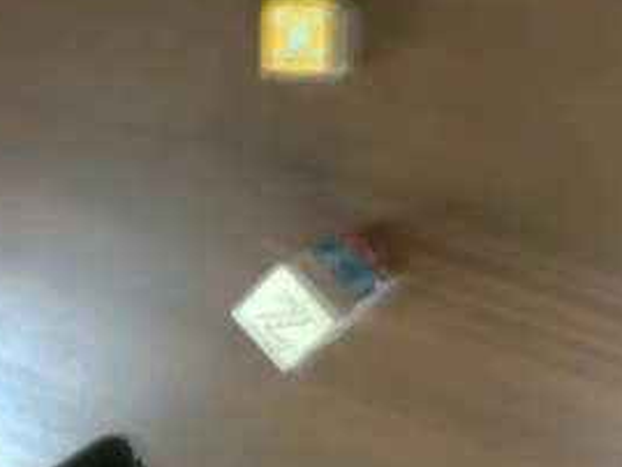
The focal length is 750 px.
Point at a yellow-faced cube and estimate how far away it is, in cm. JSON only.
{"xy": [308, 21], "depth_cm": 32.5}
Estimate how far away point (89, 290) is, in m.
0.399
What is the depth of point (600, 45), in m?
0.326
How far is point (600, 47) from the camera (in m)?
0.326
